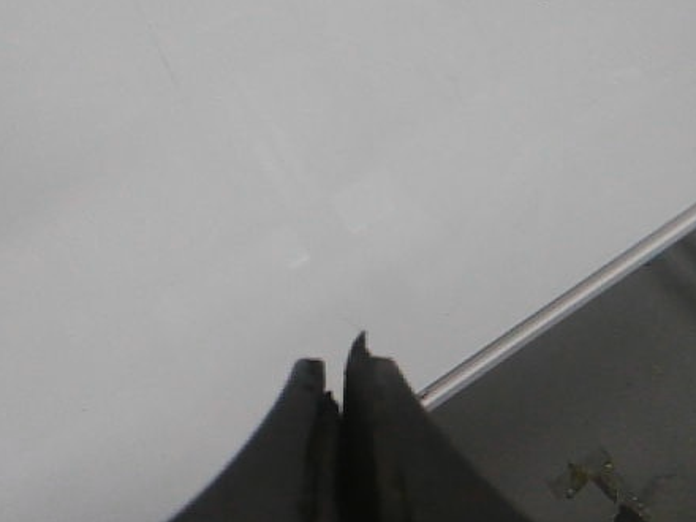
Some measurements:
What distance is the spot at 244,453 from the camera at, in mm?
93 millimeters

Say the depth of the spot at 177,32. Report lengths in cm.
31.7 centimeters

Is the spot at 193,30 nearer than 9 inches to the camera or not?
no

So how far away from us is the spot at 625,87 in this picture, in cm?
44.5 centimeters

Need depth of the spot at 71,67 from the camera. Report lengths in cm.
30.4 centimeters

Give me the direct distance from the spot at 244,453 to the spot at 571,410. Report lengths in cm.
118.0 centimeters

